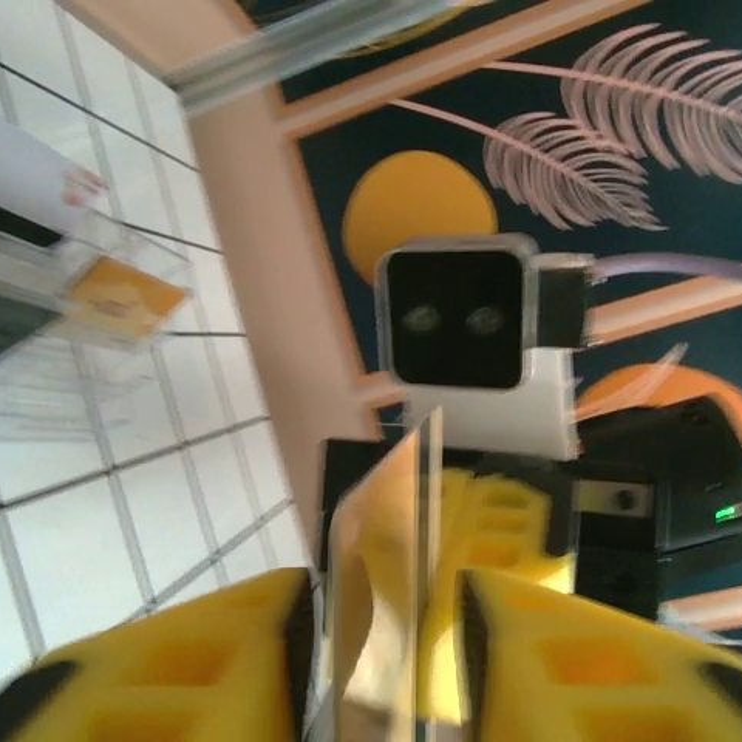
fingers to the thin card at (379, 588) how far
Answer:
Approximately 1.2 cm.
